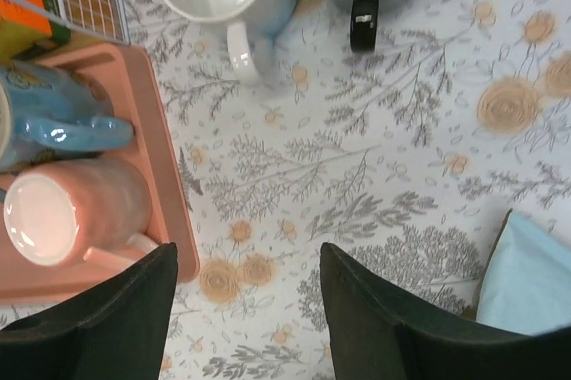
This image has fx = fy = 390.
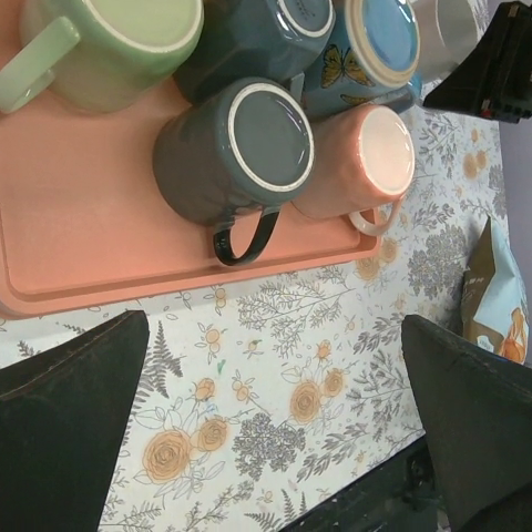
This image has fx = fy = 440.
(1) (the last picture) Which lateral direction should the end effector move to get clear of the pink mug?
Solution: left
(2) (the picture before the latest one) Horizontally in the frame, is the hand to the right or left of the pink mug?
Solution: right
